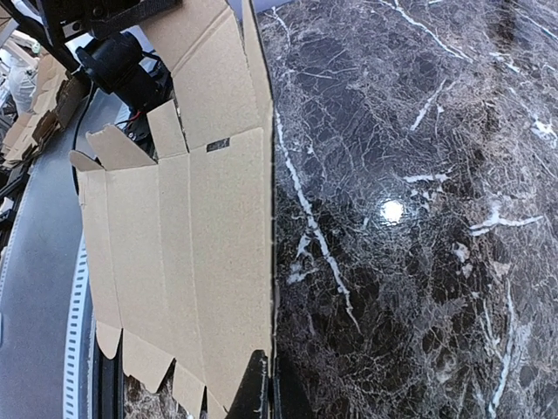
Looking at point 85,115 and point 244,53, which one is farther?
point 85,115

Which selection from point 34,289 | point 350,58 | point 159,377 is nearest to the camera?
point 159,377

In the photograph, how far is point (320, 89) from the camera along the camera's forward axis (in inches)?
12.69

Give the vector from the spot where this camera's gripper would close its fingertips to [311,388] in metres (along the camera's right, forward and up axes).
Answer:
(0.030, 0.103, -0.082)

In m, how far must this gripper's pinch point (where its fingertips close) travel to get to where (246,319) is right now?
0.037

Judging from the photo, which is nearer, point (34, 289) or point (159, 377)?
point (159, 377)

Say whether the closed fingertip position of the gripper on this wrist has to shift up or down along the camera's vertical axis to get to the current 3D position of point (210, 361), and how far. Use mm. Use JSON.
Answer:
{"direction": "down", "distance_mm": 49}

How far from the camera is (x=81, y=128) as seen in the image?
56.3cm

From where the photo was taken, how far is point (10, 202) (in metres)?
0.606

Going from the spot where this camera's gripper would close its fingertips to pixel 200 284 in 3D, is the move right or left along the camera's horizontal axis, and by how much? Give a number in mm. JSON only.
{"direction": "left", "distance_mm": 44}

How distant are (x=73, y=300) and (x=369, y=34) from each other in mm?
537

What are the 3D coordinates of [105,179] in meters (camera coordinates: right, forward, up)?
(-0.153, 0.247, 0.028)

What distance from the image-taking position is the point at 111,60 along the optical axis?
0.346 m

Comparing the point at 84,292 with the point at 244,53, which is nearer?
the point at 244,53

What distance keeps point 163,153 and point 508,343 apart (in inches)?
11.42

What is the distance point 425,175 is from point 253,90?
185 millimetres

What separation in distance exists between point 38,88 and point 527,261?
1.287 metres

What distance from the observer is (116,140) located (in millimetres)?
222

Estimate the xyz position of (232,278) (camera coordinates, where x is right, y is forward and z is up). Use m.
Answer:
(-0.018, 0.137, -0.032)

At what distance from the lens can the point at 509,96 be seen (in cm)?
22.3

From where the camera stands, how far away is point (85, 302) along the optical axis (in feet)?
1.063

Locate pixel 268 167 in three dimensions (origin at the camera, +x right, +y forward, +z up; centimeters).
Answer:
(-0.1, 11.0, 1.6)

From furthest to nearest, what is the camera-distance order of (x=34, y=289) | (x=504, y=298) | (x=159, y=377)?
(x=34, y=289)
(x=159, y=377)
(x=504, y=298)

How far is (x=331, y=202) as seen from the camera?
0.842 feet

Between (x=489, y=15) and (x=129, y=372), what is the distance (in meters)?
0.630

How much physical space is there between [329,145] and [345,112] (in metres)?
0.045

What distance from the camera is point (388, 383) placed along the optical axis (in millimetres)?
177
